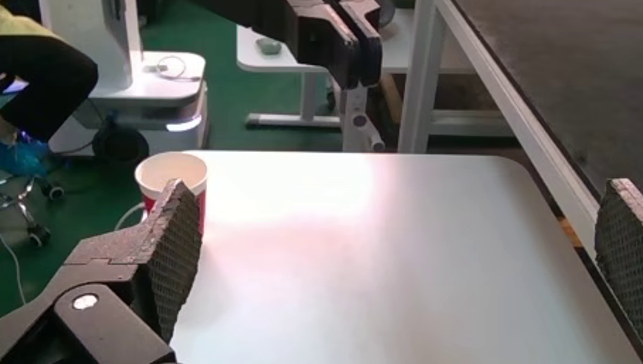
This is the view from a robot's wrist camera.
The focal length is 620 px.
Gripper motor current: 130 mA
Need the closer of the low white table @ (390, 282) and point (187, 88) to the camera.

The low white table @ (390, 282).

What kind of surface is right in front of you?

A smooth white tabletop

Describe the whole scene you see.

A white tabletop with rounded corners lies between two dark, textured gripper fingers, and a red and white cup is at its left edge. Behind it are a green floor, another white table, a white machine and part of a dark robotic gripper. Someone's leg is partly visible at the left.

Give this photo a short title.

Gripper Above a White Table

What's the distance from my viewpoint to point (220, 132)? In millimetres, please.

Roughly 2690mm.

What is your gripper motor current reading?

My gripper motor current reads 130 mA.

